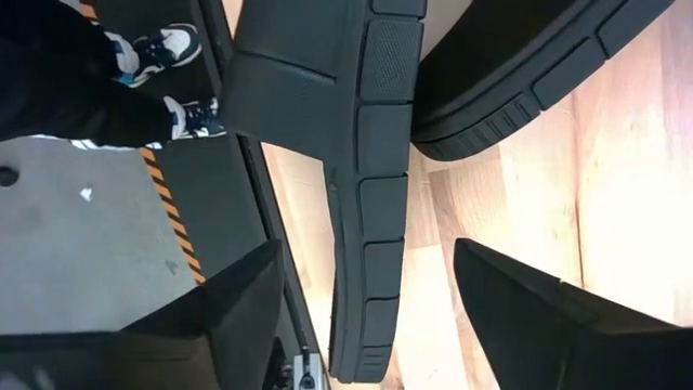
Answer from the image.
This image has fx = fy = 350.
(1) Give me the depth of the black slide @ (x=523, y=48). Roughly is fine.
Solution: around 12 cm
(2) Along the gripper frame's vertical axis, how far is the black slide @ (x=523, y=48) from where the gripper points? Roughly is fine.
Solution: 6 cm up
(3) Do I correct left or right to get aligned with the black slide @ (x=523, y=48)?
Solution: right
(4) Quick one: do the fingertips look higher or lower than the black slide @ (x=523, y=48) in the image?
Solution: lower
